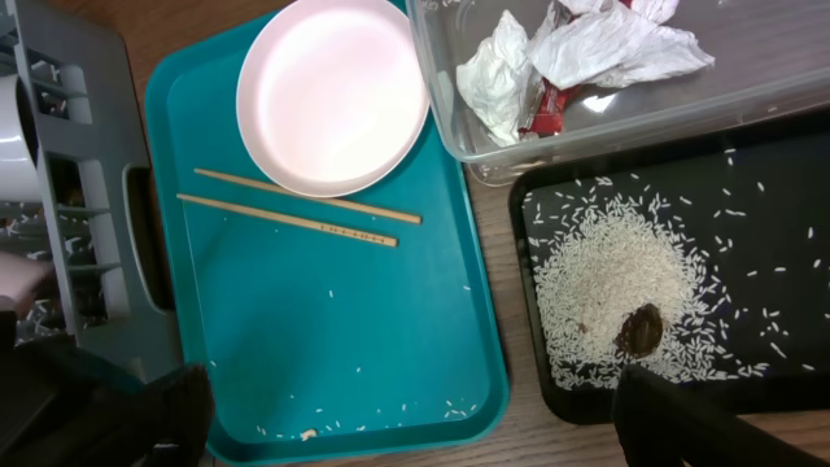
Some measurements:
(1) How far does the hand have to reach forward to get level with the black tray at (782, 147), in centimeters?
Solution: 22.8cm
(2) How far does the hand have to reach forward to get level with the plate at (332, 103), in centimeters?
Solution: 33.4cm
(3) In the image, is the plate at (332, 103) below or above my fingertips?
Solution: above
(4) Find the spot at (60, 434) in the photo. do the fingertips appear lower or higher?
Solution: higher
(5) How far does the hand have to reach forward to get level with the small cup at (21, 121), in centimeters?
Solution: 27.5cm
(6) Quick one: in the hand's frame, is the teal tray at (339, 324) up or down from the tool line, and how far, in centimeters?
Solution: down: 16.6cm
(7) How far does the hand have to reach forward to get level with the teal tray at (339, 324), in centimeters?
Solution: 24.3cm
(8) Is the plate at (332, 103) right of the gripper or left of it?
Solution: left
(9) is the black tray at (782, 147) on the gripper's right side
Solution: yes
